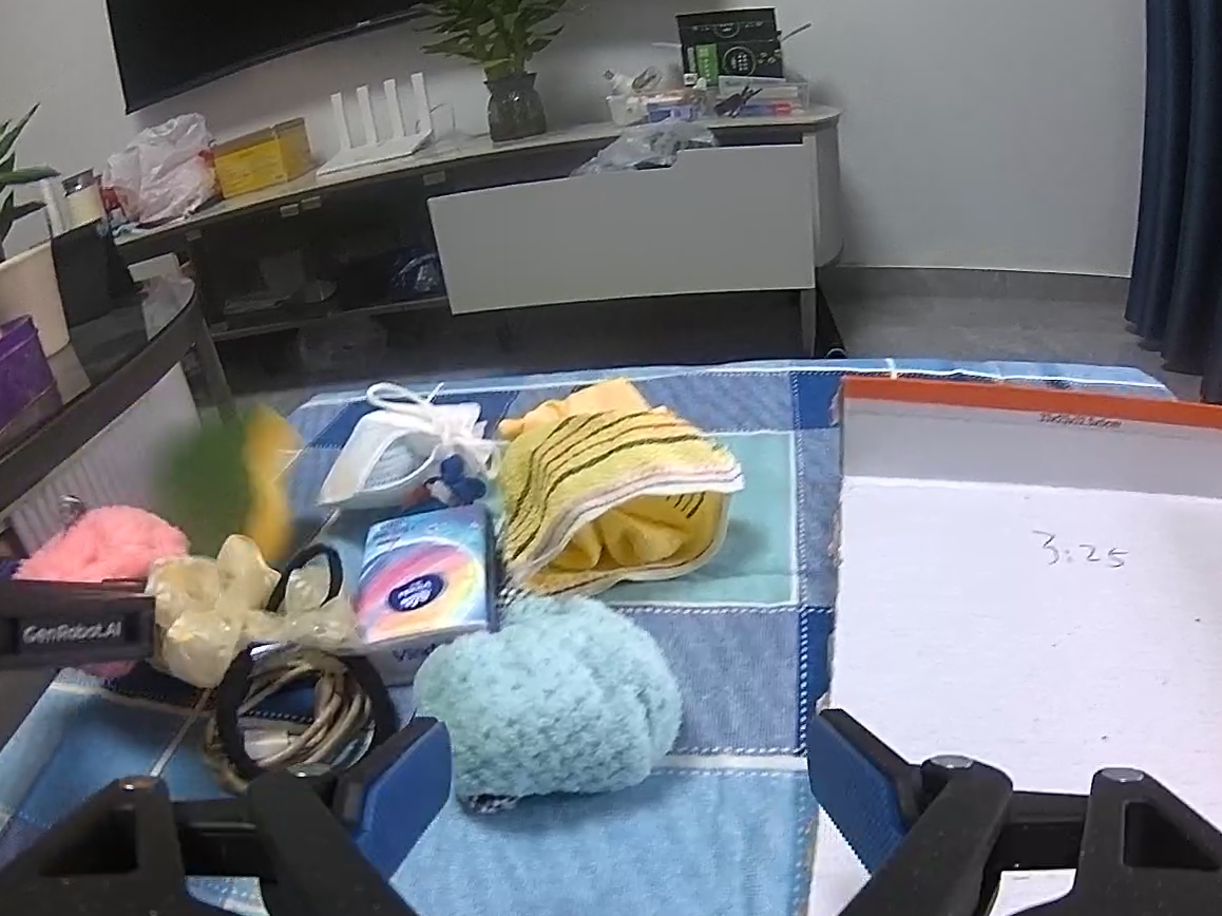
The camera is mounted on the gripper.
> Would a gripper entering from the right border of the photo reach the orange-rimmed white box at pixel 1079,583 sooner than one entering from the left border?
yes
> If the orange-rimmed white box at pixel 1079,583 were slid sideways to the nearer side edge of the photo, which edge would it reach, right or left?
right
